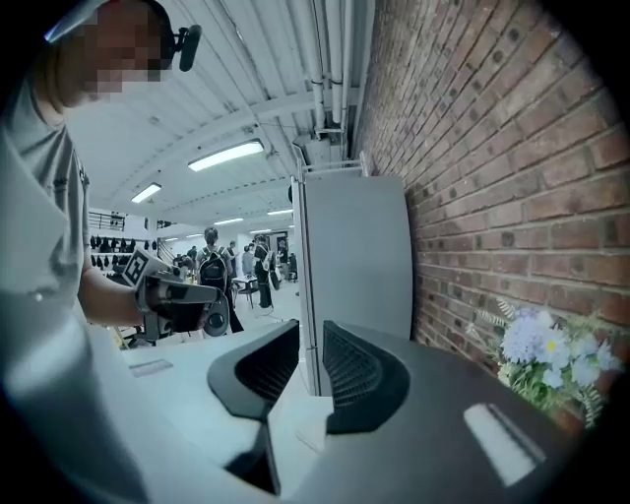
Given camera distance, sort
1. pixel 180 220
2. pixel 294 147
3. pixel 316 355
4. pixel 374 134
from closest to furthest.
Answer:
pixel 316 355 → pixel 374 134 → pixel 294 147 → pixel 180 220

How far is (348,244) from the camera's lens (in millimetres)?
664

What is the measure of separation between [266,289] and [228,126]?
118.80 inches

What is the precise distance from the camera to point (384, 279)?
2.129ft

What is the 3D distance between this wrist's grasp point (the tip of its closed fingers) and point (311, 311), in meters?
0.616

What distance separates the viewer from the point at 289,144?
7.002 feet

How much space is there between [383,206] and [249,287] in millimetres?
3474

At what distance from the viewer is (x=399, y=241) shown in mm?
644

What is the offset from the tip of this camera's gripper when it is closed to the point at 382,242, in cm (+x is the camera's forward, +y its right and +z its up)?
(54.4, 32.6, 8.0)

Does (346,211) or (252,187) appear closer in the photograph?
(346,211)

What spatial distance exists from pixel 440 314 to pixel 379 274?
334 millimetres

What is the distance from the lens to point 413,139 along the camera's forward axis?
0.541 m

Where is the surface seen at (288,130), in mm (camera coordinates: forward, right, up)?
(1826, -366, 1736)

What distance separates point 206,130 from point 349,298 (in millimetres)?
2445

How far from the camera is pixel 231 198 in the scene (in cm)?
349.6

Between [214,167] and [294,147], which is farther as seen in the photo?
[214,167]

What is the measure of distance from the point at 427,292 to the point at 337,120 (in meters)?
1.734

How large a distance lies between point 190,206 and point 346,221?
496.9 centimetres

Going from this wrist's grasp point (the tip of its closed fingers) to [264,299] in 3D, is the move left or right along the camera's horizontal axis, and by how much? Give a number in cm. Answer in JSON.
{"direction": "left", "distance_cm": 110.8}

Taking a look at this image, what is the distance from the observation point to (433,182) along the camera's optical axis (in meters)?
0.490

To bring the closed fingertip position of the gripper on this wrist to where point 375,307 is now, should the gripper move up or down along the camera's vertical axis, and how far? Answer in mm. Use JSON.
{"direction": "down", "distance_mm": 231}

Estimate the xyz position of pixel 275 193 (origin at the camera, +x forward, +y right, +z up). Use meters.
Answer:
(3.567, -0.982, 1.396)

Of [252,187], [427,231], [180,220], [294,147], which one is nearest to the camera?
[427,231]

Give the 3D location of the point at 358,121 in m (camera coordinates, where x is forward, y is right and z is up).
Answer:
(1.334, 0.509, 1.435)

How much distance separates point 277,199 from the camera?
3.800m

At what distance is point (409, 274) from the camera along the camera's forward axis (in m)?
0.640

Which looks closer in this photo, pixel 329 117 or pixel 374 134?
pixel 374 134
